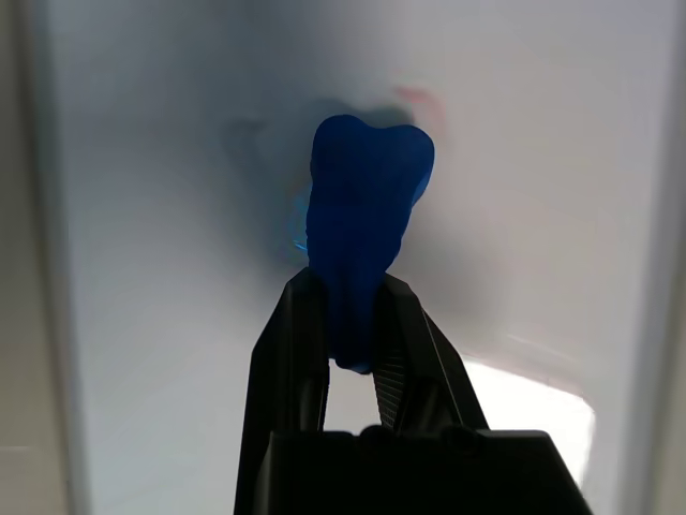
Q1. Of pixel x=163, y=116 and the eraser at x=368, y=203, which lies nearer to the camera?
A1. the eraser at x=368, y=203

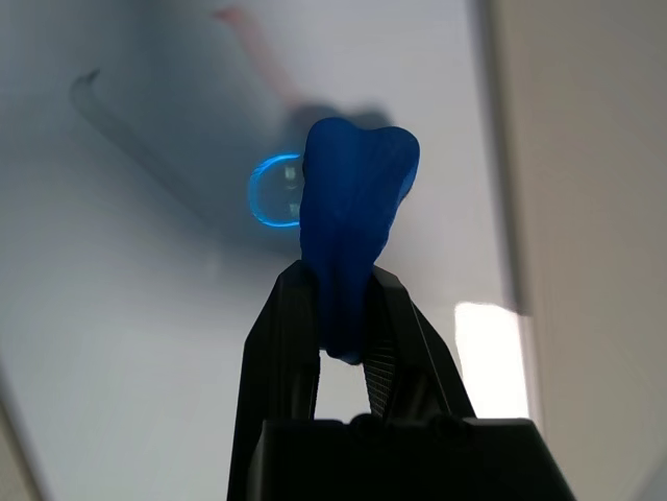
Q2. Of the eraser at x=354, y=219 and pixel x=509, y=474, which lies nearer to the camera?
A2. pixel x=509, y=474

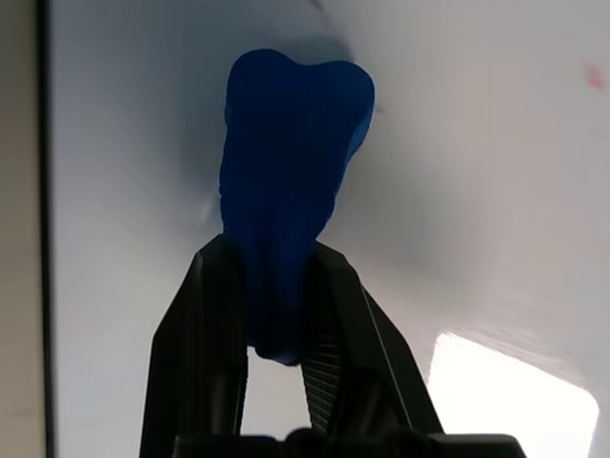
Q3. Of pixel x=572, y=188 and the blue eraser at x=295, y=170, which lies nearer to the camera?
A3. the blue eraser at x=295, y=170

